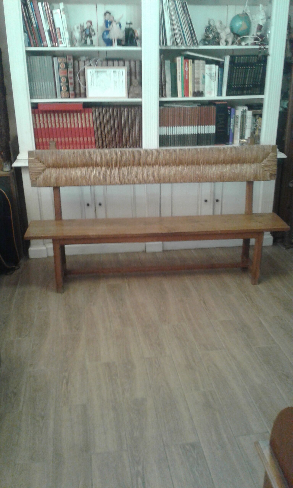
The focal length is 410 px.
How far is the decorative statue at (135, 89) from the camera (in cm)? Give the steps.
Edge pixels: (135, 78), (135, 97)
Actual span ≈ 16.0 cm
Span in the image = 97 - 78 = 19 px
Distance from the camera = focal length * actual span / span in the image = 410 * 16.0 / 19 = 345.3 cm
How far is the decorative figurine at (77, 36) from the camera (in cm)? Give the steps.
Edge pixels: (76, 24), (77, 46)
Actual span ≈ 17.1 cm
Span in the image = sqrt((77 - 76)^2 + (46 - 24)^2) = 22 px
Distance from the camera = focal length * actual span / span in the image = 410 * 17.1 / 22 = 318.7 cm
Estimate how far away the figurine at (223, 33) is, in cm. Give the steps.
Edge pixels: (220, 20), (225, 45)
Actual span ≈ 20.8 cm
Span in the image = sqrt((225 - 220)^2 + (45 - 20)^2) = 25 px
Distance from the camera = focal length * actual span / span in the image = 410 * 20.8 / 25 = 341.1 cm
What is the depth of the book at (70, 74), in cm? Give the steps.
Edge pixels: (69, 55), (72, 98)
Actual span ≈ 35.2 cm
Span in the image = sqrt((72 - 69)^2 + (98 - 55)^2) = 43 px
Distance from the camera = focal length * actual span / span in the image = 410 * 35.2 / 43 = 335.6 cm
